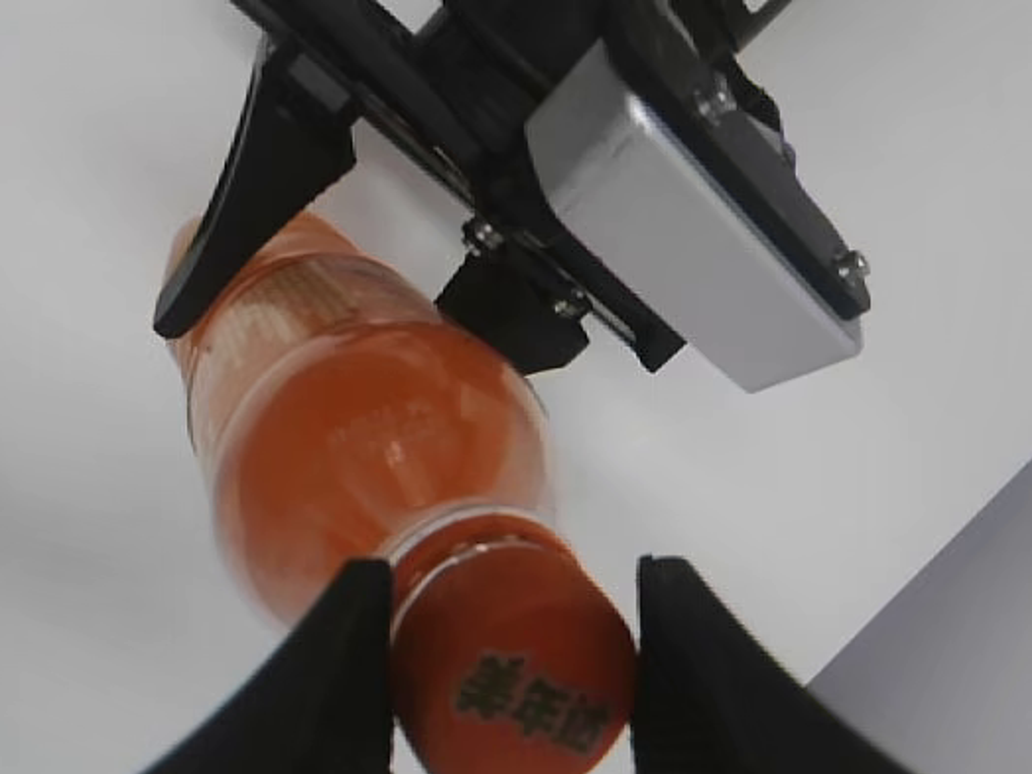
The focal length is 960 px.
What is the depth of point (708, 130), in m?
0.159
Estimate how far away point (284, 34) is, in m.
0.212
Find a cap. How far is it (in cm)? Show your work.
Pixel: (513, 658)
Endpoints: (427, 577), (587, 769)
Span in the image = sqrt((587 - 427)^2 + (769 - 577)^2) = 250 px
Real span ≈ 2.9 cm
Distance = focal length * real span / span in the image = 960 * 2.9 / 250 = 11.1 cm
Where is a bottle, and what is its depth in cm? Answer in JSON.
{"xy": [363, 432], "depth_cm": 15.7}
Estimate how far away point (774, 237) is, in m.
0.174
